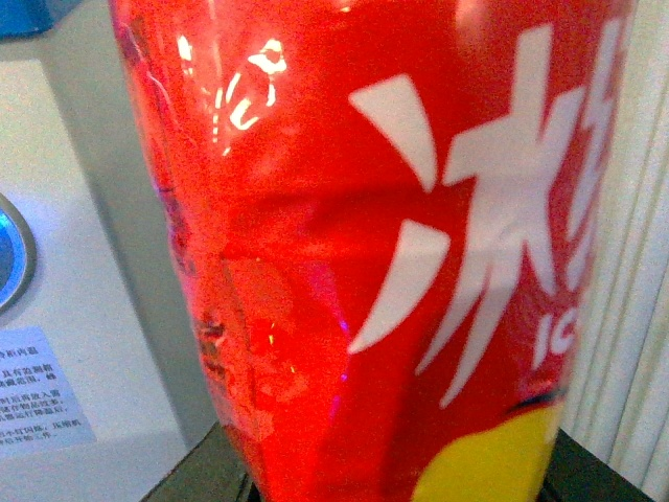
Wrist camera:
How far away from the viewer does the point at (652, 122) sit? It's about 39 centimeters away.
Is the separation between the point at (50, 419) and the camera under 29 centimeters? Yes
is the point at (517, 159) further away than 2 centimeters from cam Yes
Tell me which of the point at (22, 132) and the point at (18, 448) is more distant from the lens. Farther: the point at (18, 448)
